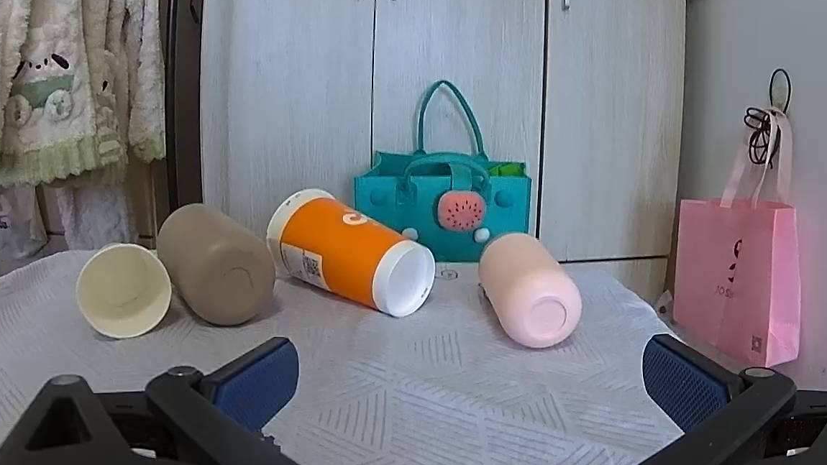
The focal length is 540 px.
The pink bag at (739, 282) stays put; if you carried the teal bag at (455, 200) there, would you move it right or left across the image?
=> right
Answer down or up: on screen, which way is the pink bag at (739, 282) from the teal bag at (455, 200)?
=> down
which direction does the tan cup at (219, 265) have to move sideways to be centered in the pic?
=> right
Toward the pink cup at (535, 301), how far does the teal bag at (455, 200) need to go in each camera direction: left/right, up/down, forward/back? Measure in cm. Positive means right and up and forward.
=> [6.3, -8.4, -49.3]
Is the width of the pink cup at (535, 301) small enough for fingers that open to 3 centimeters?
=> No.
